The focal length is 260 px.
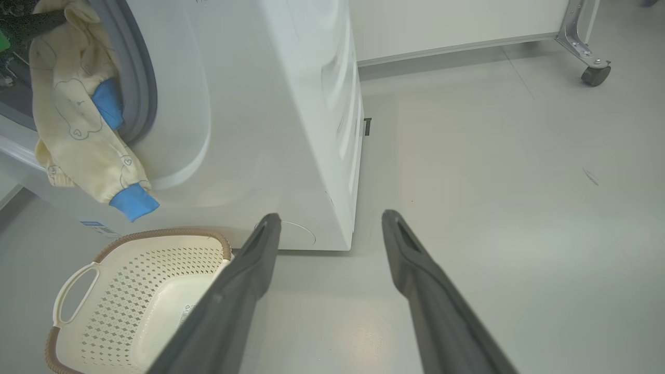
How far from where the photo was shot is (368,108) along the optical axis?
0.704 m

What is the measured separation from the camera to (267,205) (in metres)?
0.348

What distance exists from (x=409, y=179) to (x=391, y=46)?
382 millimetres

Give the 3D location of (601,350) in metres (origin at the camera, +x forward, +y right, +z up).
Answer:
(0.280, 0.327, -0.198)

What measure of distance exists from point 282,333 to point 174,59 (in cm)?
38.6

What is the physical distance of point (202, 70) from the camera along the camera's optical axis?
0.209 meters

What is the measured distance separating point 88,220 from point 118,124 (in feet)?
1.026

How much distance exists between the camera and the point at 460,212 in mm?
454

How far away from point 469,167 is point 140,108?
548 mm

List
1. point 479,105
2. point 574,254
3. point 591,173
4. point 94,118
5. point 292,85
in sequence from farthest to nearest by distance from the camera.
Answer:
point 479,105 → point 591,173 → point 574,254 → point 94,118 → point 292,85

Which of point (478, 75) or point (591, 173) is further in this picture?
point (478, 75)

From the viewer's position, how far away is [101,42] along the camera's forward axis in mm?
266

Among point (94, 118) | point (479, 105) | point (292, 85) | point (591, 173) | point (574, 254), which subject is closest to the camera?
point (292, 85)

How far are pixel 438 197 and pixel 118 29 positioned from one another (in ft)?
1.652

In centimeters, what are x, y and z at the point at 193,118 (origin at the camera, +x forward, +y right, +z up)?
(27.0, -14.7, 7.3)

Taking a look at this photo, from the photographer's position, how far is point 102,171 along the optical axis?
0.294 metres

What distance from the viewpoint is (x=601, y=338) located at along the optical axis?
11.32 inches

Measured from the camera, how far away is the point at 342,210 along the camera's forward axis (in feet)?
1.208

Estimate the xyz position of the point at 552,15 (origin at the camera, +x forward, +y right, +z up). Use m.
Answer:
(0.585, 0.545, 0.419)

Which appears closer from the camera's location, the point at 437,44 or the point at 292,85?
the point at 292,85

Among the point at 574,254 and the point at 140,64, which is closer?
the point at 140,64

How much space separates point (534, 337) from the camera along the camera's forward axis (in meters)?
0.309

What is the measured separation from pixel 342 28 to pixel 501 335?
0.507 metres
